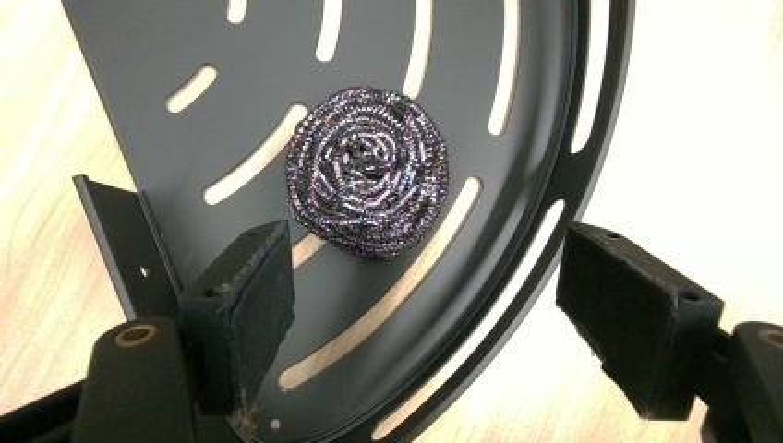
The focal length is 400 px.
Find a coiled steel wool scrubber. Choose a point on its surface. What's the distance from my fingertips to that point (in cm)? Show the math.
Where the fingertips would meet: pixel (425, 248), depth ~ 11.4 cm
Coiled steel wool scrubber: pixel (368, 170), depth ~ 12.9 cm
Ahead = object depth - fingertip depth = 12.9 - 11.4 = 1.5 cm
Right of the fingertips ~ -1.7 cm
Down from the fingertips ~ -2.4 cm
Distance = sqrt(ahead**2 + right**2 + down**2) = sqrt(1.5**2 + (-1.7)**2 + (-2.4)**2) = 3.3 cm
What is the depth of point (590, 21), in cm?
18.2
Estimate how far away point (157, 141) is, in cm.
16.4
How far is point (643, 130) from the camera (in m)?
0.18
